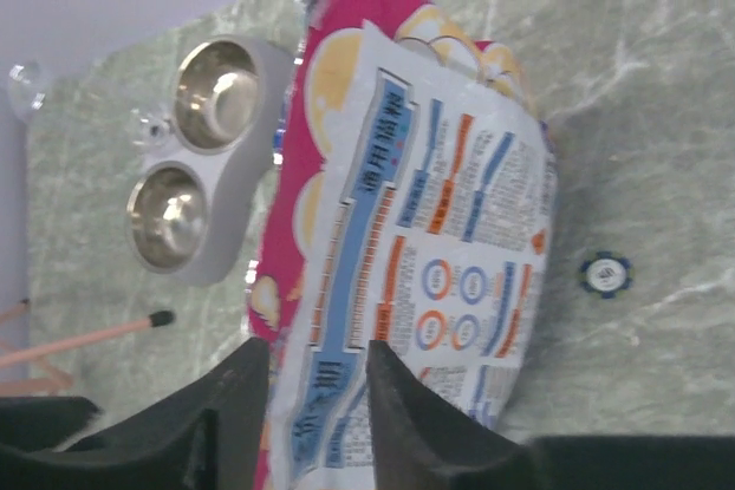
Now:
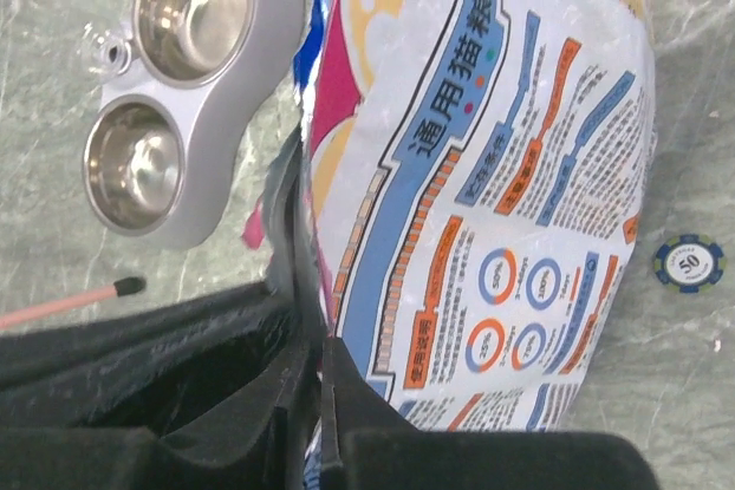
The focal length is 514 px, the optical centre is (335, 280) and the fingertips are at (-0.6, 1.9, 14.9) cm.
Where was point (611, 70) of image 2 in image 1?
[496, 131]
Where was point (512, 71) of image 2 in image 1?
[423, 137]
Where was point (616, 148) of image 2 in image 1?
[511, 184]
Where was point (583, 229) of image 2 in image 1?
[499, 244]
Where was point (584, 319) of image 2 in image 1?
[509, 312]
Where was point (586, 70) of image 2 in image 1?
[480, 133]
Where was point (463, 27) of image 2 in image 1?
[381, 113]
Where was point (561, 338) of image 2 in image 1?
[492, 327]
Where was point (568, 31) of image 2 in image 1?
[462, 109]
